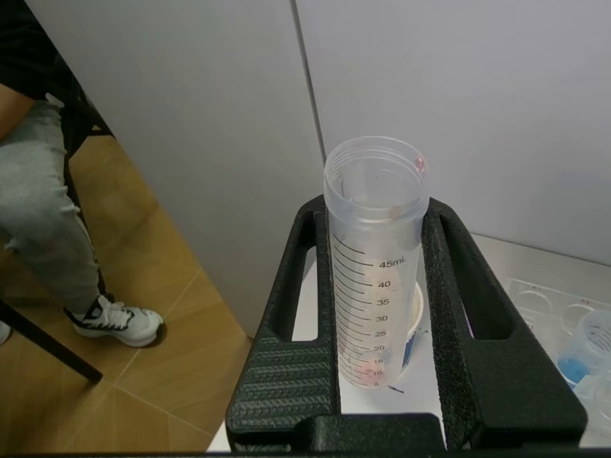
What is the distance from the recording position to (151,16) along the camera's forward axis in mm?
483

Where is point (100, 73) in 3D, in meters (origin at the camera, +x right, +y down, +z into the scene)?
(-0.293, -0.224, 0.630)

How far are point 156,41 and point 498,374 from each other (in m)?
0.549

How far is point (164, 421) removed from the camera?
1235 mm

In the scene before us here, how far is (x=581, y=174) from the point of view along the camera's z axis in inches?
13.86

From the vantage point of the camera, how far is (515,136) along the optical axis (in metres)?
0.358

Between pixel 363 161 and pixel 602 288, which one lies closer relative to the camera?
pixel 363 161

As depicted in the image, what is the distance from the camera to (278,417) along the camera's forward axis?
0.068 metres

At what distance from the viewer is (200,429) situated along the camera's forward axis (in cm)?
119.1

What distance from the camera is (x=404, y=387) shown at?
38.4 cm

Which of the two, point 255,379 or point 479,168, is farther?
point 479,168

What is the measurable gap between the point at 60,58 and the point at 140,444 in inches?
41.23

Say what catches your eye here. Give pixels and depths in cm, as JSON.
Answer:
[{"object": "seated person", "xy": [28, 175], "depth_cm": 105.3}, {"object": "tube", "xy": [375, 272], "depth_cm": 12.7}]

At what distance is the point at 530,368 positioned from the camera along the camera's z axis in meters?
0.069

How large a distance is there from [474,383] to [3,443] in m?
1.646

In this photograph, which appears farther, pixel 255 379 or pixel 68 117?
pixel 68 117

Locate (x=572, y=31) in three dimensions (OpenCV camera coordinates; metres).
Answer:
(0.187, -0.139, 0.275)

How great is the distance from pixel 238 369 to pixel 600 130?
1.170 m
